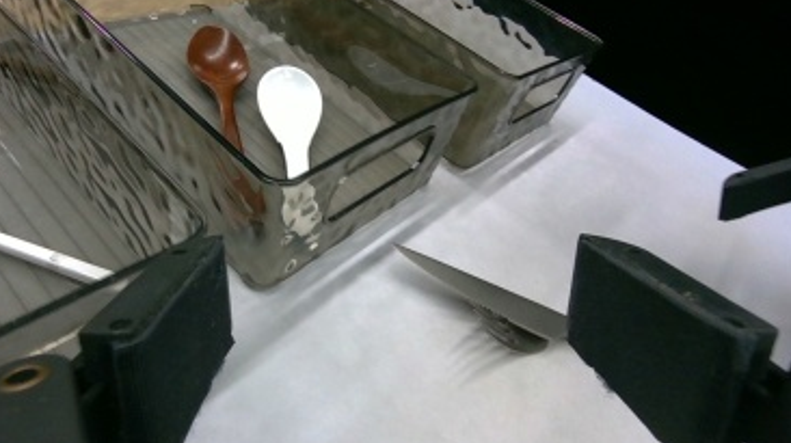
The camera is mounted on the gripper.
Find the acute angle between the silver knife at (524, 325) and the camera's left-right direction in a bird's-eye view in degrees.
14
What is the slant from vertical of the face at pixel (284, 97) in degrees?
74
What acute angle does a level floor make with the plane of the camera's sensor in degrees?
46
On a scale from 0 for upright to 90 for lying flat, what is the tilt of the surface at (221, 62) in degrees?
79
